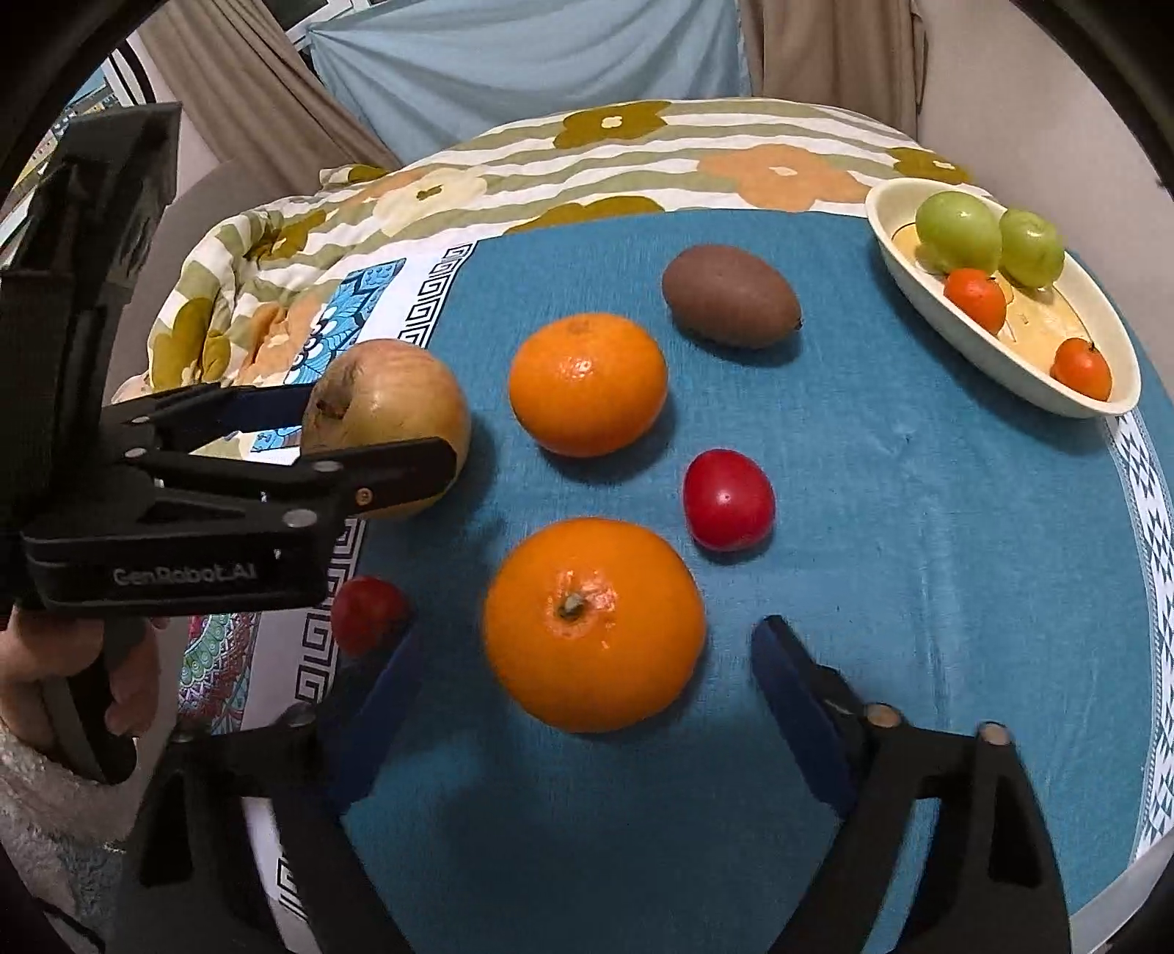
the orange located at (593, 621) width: 2.2 in
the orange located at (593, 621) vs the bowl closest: the orange
